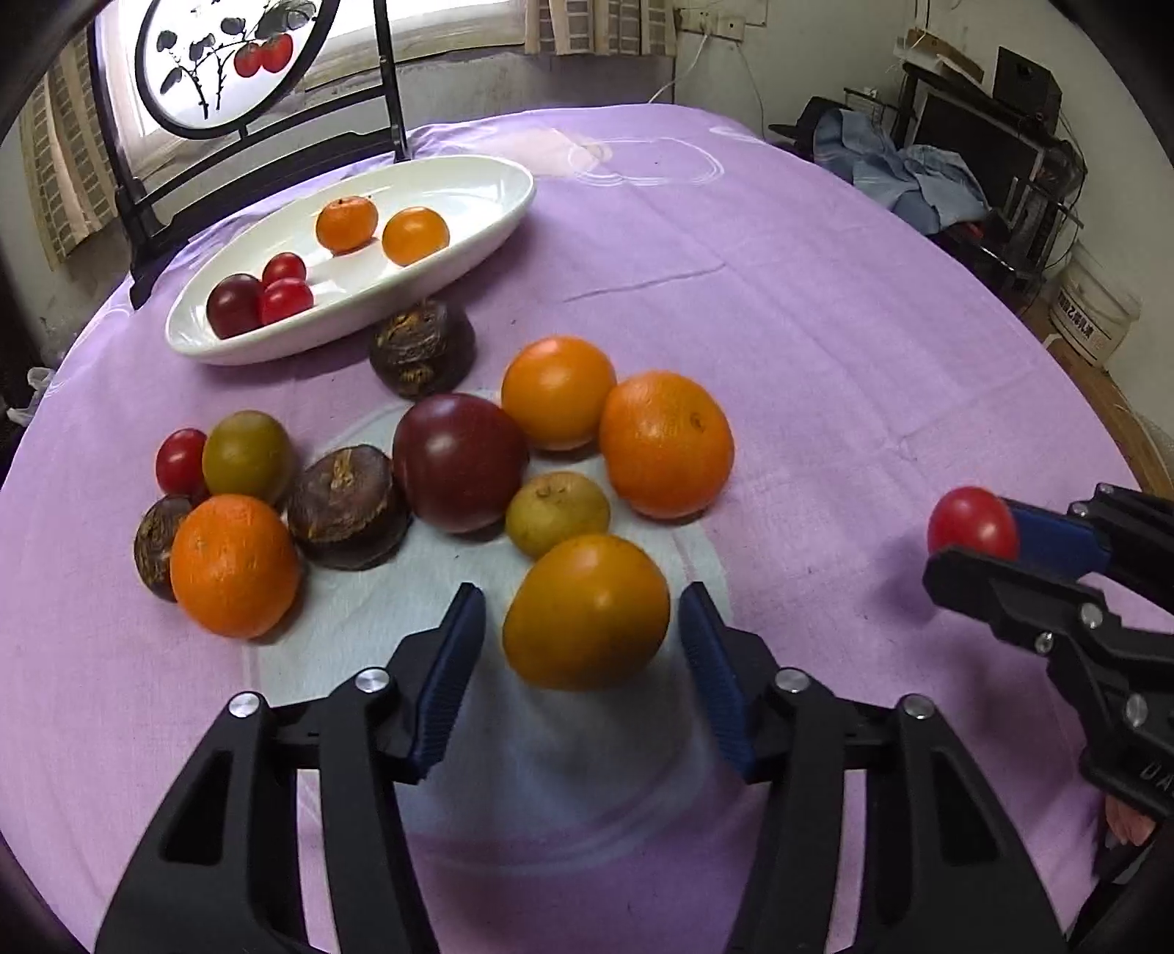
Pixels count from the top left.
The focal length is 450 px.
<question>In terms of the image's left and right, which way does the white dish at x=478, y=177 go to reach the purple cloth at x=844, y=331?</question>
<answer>Right</answer>
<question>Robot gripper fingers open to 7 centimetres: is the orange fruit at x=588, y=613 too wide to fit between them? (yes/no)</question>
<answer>No</answer>
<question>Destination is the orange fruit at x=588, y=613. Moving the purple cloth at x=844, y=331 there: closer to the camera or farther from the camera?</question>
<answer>Closer</answer>
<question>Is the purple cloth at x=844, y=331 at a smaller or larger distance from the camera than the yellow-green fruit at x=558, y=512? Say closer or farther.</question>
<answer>Farther</answer>
